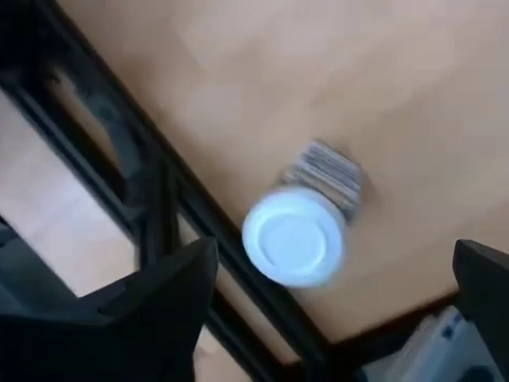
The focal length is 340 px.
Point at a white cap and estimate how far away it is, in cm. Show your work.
Pixel: (294, 224)
Opposite edges: (260, 201), (332, 273)
Size in the image = √((332 - 260)² + (273 - 201)²) = 102 px
Actual size ≈ 4.4 cm
Depth = focal length · actual size / size in the image = 340 · 4.4 / 102 = 14.7 cm
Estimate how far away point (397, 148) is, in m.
0.23
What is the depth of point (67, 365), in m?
0.05
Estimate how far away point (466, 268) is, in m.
0.10
